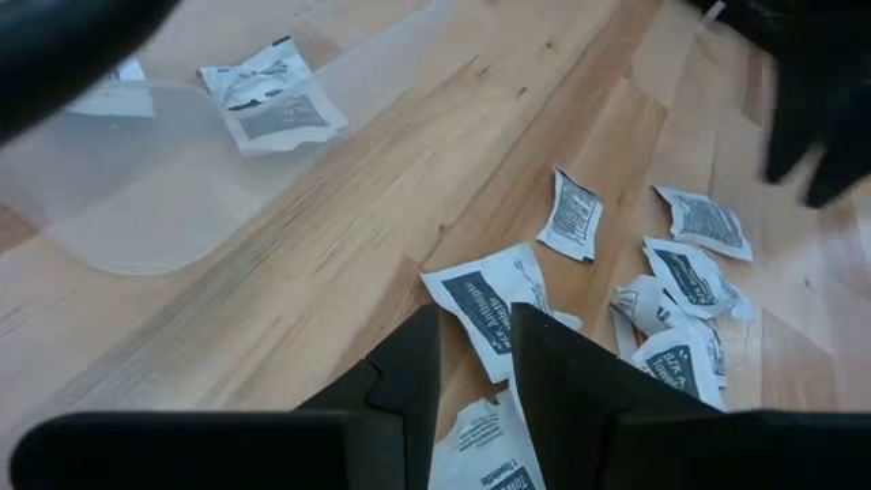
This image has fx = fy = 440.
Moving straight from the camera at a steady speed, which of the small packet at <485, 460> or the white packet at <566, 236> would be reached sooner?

The small packet.

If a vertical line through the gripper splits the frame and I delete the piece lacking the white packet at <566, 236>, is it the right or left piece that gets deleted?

Left.

